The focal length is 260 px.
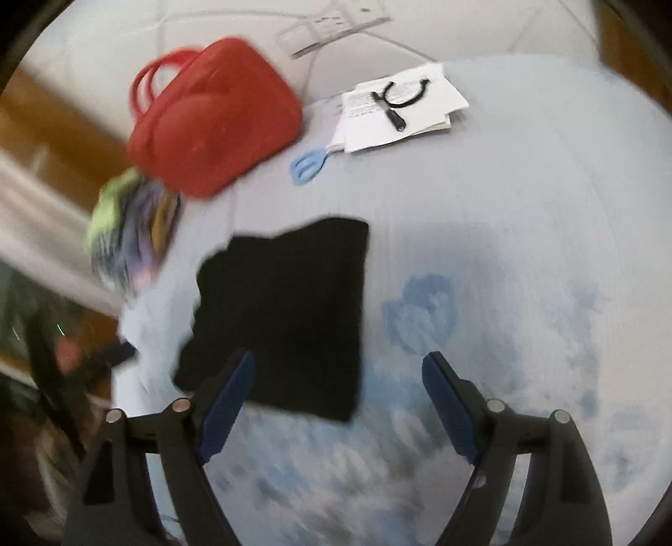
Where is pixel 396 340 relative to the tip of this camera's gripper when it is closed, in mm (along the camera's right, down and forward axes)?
(50, 10, 81)

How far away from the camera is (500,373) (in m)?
0.158

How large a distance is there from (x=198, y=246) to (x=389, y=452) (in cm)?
45.6

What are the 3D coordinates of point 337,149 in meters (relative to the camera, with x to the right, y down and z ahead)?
(0.003, -0.188, 0.328)

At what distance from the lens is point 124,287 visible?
1.788ft

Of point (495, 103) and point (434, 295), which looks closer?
point (434, 295)

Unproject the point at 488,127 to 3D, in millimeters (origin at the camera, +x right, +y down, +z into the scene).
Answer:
(188, -193, 233)

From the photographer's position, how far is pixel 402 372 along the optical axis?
0.197 meters

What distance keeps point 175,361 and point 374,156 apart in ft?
1.429

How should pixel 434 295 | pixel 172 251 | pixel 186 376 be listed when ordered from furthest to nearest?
pixel 172 251, pixel 186 376, pixel 434 295

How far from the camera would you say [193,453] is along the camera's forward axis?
0.052 metres

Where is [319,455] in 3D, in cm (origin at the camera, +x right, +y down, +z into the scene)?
(-1.5, 15.8, 20.0)

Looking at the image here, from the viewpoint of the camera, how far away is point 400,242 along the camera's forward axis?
0.790 feet

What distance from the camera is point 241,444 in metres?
0.242

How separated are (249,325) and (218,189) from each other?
335mm

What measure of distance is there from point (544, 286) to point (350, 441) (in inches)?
8.23

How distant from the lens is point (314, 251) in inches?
11.05

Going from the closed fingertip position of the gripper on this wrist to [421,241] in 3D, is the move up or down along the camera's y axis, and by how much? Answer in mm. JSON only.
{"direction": "up", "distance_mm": 77}

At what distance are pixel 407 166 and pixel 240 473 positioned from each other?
0.409 metres

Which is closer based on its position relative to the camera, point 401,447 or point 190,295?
point 401,447

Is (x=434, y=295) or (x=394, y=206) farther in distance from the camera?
(x=394, y=206)

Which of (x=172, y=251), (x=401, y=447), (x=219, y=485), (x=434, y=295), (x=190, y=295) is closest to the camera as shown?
(x=401, y=447)

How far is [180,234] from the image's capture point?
1.708 ft

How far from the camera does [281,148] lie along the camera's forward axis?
408 millimetres

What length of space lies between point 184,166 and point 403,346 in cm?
45.6

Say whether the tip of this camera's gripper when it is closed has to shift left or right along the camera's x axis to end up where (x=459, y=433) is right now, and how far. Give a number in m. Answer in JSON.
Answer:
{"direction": "right", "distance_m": 0.041}

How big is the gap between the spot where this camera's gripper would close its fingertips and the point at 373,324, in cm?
10.1
